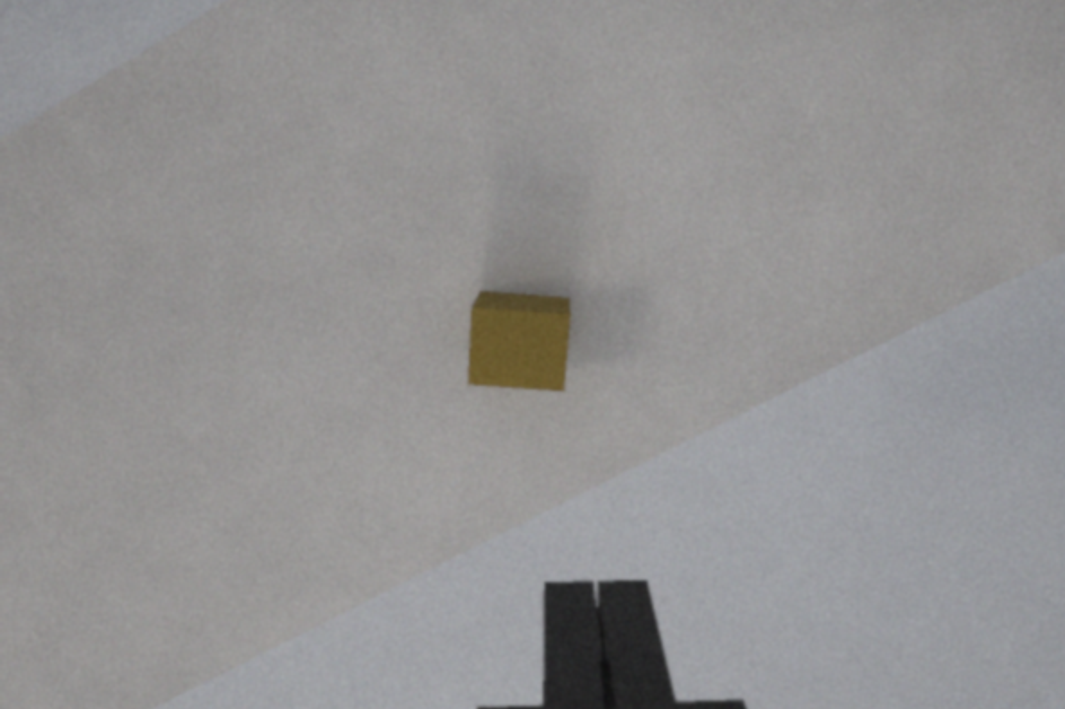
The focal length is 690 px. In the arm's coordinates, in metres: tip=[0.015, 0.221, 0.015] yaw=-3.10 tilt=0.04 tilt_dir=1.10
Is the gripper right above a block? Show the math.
Block: at (519, 341)
Spot straight below the gripper: (581, 422)
Gap right in the image ~ -0.020 m
Gap up in the image ~ 0.040 m
Image right, in the arm's axes = (cos(yaw), sin(yaw)) = (cos(-3.10), sin(-3.10)) = (-0.999, -0.042)
Image up, in the arm's axes = (-sin(yaw), cos(yaw)) = (0.042, -0.999)
Move = gap right * image right + gap up * image up = -0.020 * (-0.999, -0.042) + 0.040 * (0.042, -0.999) = (0.022, -0.039) m
Goal = tip + move = (0.015, 0.221) + (0.022, -0.039) = (0.037, 0.182) m
Length of the move = sqrt(0.022**2 + (-0.039)**2) = 0.045 m
Lined up (within 0.02 m)? 0.045 >= 0.02, so no
